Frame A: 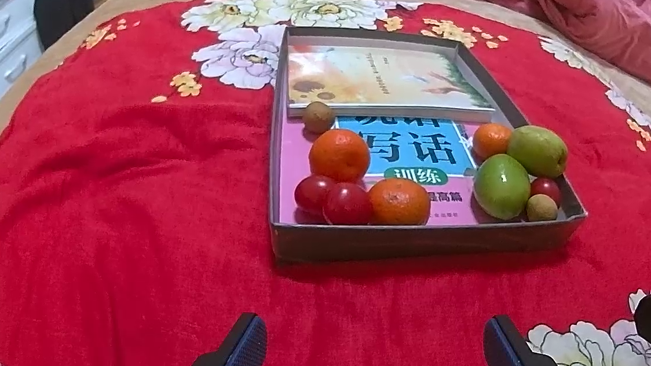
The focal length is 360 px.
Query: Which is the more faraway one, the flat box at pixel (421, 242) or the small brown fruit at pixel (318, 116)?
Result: small brown fruit
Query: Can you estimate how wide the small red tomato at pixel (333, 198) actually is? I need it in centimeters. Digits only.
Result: 2.7
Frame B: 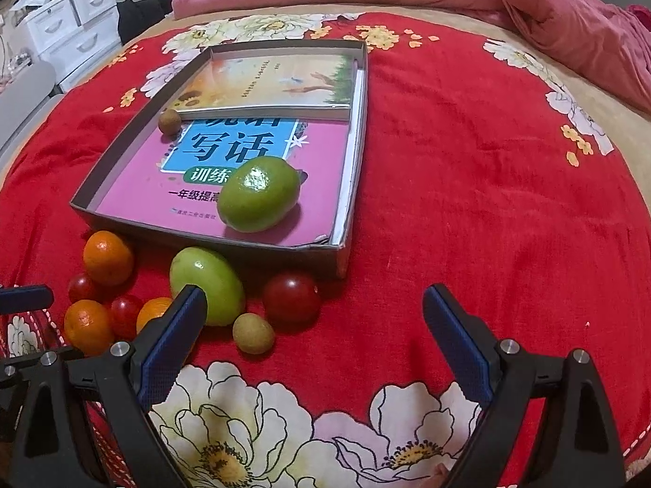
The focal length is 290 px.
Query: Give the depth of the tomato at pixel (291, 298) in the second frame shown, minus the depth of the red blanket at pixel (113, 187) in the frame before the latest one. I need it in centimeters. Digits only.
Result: -8.3
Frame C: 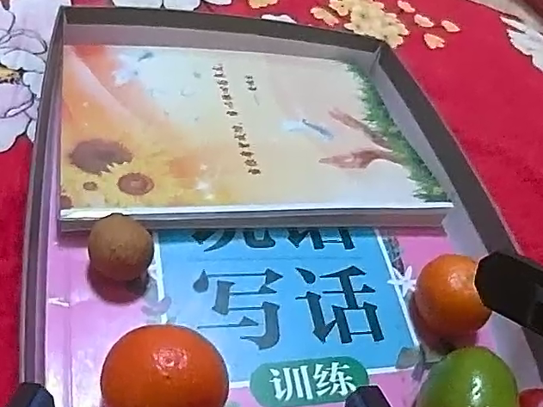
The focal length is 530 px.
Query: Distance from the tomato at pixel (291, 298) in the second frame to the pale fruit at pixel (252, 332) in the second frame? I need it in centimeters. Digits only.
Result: 2.8
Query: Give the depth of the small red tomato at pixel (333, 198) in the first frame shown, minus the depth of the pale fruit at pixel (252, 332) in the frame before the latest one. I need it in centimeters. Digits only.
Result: 5.8
